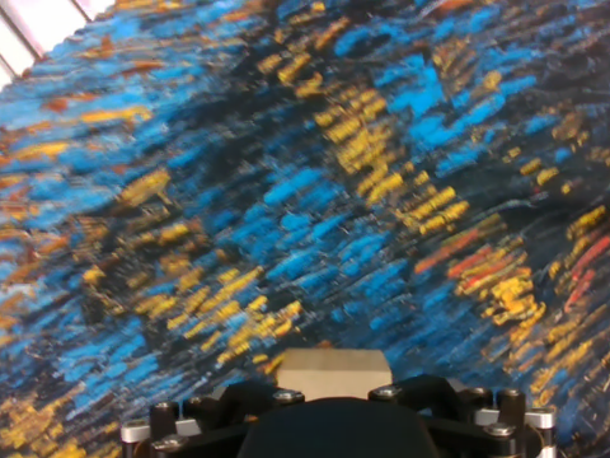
depth from camera for the spot at 535,401
=> About 33.9 centimeters from the camera.
Roughly how far is the spot at 323,186 from the spot at 81,42 in the actual scene?
=> Straight line: 16.9 centimeters.
From the camera, how far is the spot at 109,222?
=> 35.4 centimeters, roughly.
